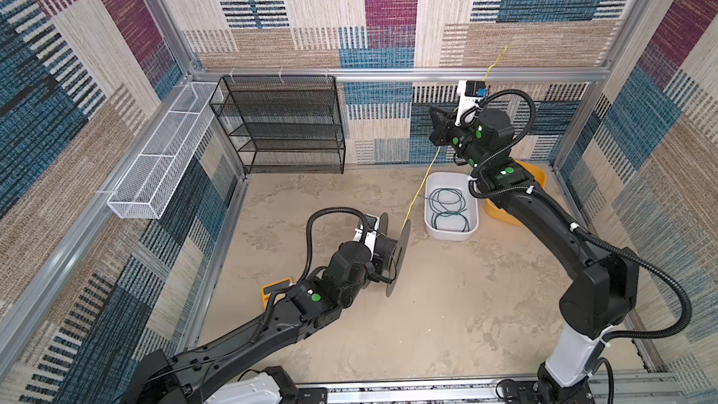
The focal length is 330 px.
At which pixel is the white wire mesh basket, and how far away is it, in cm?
(149, 187), 71.8 cm
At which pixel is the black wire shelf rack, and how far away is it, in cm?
(276, 124), 112.3 cm
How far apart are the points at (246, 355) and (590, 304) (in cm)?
49.6
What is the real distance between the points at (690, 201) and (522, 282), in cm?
42.6
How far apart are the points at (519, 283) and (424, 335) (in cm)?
32.0
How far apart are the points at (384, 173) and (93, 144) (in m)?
0.81
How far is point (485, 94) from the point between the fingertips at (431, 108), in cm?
15.3
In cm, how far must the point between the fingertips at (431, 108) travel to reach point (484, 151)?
20.5
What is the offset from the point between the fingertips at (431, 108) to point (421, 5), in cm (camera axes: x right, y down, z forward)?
-1.7, -28.2, 7.3
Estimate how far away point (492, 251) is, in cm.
100.0
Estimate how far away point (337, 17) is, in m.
0.86
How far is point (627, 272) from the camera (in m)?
0.47
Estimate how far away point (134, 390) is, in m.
0.42
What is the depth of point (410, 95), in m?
1.07
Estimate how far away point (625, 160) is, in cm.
93.2
